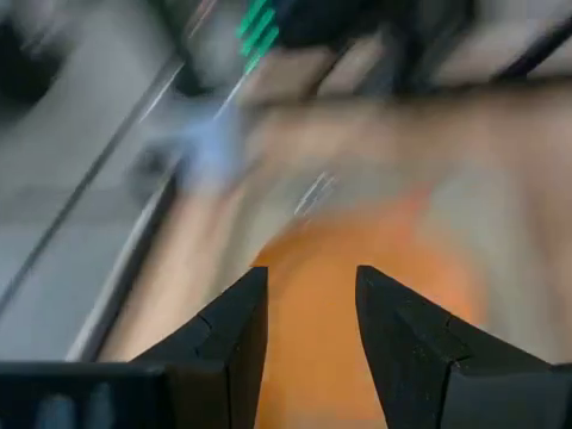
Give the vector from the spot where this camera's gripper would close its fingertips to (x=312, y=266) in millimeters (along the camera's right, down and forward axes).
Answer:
(24, 43, 362)

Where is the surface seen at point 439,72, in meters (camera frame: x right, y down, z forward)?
(0.252, -0.234, 0.637)

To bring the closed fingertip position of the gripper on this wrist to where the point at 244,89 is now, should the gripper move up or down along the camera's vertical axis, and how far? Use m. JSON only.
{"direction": "up", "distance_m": 0.187}

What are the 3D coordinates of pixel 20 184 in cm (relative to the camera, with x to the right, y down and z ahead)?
(-160.2, -18.3, 229.4)

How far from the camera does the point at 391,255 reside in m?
0.46

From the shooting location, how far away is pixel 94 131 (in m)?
2.47

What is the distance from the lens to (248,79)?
522 mm

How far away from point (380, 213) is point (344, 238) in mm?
57

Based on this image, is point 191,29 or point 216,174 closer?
point 191,29

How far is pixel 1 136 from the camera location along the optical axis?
2755 mm

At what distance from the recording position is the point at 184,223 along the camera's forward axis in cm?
57.4

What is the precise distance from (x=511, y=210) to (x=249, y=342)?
48.0cm

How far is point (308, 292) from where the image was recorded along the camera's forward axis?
449mm

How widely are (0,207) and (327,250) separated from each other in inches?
94.86

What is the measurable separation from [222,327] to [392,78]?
0.67m

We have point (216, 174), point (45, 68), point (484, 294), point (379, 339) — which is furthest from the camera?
point (45, 68)

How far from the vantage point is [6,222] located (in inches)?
82.21

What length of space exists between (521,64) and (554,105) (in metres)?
0.09

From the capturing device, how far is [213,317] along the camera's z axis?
0.237ft

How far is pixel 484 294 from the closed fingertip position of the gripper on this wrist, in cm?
36.3

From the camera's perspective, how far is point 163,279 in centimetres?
51.4

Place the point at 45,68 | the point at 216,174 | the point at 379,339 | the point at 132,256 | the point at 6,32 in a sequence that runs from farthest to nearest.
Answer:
the point at 45,68, the point at 6,32, the point at 216,174, the point at 132,256, the point at 379,339

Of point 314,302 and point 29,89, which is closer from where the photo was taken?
point 314,302

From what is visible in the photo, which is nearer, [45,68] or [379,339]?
[379,339]

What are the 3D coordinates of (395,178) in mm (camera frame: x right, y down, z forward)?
(151, -50, 537)

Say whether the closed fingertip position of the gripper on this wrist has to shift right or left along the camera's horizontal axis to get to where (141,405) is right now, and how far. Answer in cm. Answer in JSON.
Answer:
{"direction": "left", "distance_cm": 2.2}

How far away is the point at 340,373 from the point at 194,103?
38.5cm
